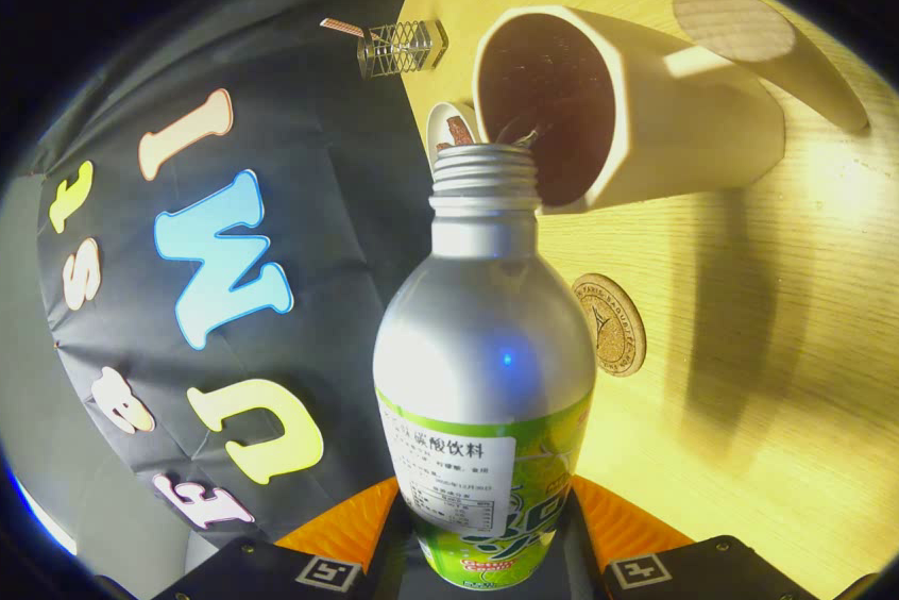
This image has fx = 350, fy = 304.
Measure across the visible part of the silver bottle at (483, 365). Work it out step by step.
Physical size ≈ 5.7 cm
Edges: (376, 389), (592, 342)
Apparent size = sqrt((592 - 376)^2 + (389 - 342)^2) = 221 px
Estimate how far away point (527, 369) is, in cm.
7.7
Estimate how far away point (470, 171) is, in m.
0.076
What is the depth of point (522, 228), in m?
0.084
